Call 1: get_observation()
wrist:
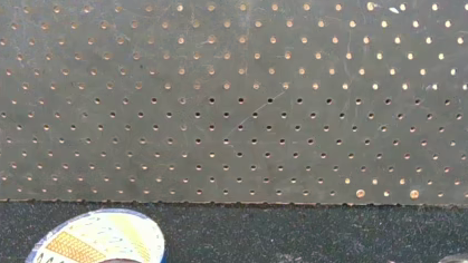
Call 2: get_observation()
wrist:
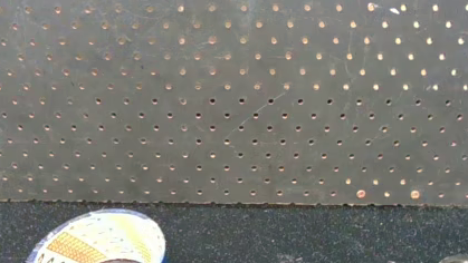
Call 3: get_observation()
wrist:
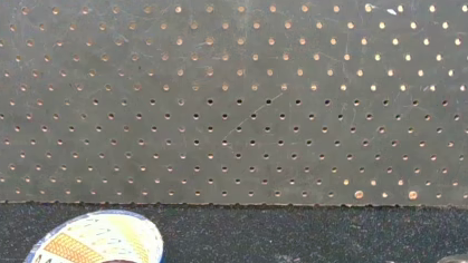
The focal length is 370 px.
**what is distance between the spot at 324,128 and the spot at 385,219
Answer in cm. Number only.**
10.4

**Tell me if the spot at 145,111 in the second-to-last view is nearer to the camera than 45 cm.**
yes

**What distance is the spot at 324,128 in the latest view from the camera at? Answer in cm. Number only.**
33.4

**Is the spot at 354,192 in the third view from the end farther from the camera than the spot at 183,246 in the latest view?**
yes

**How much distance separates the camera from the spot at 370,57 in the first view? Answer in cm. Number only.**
31.6

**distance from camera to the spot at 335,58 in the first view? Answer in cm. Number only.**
31.6

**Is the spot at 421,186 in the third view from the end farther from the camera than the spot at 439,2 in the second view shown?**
yes

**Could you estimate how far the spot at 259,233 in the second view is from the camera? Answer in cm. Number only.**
32.2

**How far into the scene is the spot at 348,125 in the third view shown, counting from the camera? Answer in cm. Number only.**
33.4

